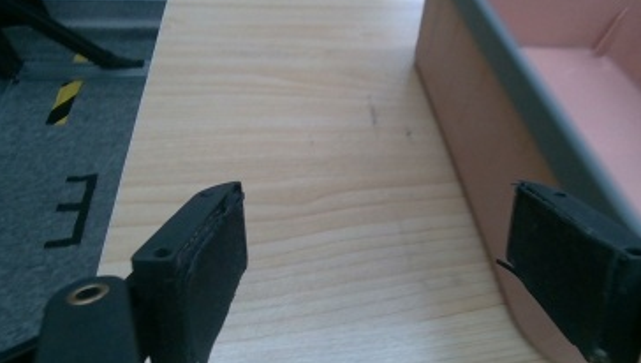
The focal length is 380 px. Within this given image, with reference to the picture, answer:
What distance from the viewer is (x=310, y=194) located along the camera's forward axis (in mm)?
214

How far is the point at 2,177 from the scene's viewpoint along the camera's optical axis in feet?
3.049

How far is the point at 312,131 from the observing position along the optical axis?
0.803 feet

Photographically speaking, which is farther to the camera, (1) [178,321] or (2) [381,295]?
(2) [381,295]

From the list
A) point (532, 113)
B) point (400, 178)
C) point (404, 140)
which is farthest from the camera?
point (404, 140)

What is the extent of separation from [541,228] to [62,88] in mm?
1342

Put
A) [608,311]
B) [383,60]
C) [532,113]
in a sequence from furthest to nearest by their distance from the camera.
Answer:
[383,60]
[532,113]
[608,311]

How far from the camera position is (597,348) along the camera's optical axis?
0.068 metres

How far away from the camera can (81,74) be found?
1.171 meters

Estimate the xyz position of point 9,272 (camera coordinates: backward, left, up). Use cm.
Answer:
(-78.7, 62.0, -18.1)

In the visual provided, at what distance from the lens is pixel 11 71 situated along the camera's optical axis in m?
1.119

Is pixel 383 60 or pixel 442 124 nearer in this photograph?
pixel 442 124

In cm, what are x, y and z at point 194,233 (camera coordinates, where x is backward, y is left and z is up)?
(-7.3, 2.4, -1.0)

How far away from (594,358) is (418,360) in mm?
103

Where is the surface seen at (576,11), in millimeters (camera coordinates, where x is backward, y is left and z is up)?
(-296, -206, 137)

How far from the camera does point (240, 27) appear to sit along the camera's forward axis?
1.040 feet

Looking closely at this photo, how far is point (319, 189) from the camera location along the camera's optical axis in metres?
0.216

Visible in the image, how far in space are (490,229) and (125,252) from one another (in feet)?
0.596

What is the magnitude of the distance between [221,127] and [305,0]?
176 mm

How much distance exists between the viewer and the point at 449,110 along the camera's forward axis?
0.230m

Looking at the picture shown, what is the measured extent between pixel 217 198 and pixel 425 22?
0.228 m

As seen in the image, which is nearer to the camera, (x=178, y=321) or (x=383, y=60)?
(x=178, y=321)

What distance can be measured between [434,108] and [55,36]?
1.232m
